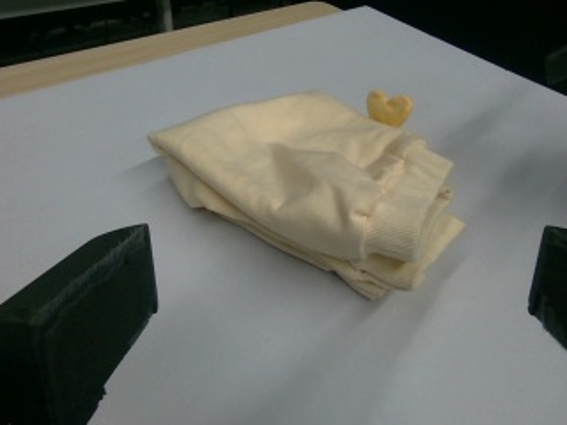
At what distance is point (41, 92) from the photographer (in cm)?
36.2

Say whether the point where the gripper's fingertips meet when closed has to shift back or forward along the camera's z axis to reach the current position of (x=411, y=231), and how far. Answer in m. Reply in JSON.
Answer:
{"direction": "forward", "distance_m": 0.080}

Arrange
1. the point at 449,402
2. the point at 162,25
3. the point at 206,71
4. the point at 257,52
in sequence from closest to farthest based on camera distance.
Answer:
1. the point at 449,402
2. the point at 206,71
3. the point at 257,52
4. the point at 162,25

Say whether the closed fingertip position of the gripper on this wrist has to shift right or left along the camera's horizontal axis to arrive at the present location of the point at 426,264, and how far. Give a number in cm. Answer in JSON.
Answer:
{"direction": "right", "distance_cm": 6.7}

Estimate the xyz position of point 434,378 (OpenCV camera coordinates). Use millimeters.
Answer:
(87, 95, 213)

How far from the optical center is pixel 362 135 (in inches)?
11.67

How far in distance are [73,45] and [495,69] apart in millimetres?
1835

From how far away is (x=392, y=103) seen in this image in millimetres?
299

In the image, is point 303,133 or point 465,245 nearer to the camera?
point 465,245

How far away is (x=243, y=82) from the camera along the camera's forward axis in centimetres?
41.8

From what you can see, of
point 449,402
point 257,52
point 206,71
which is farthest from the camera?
point 257,52

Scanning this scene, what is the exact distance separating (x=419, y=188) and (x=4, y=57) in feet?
6.422

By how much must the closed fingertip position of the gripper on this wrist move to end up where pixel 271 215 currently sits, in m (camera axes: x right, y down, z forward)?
(-0.023, -0.006, 0.109)

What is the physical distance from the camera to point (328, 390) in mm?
205

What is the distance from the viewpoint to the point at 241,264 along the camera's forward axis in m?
0.257

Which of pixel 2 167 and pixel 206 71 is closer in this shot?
pixel 2 167

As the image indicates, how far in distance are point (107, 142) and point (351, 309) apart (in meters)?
0.239

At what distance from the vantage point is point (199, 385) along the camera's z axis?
0.668 ft

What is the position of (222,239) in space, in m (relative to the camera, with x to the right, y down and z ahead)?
(-0.042, 0.019, 0.270)

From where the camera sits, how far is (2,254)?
25.0 centimetres

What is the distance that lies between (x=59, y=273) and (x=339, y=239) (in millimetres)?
155

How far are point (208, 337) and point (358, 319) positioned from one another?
91mm

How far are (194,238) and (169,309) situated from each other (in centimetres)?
5.5

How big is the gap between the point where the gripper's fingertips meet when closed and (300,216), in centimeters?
10.1

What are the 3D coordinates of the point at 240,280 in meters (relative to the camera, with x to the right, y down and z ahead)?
(-0.027, 0.044, 0.249)

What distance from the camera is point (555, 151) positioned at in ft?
1.262
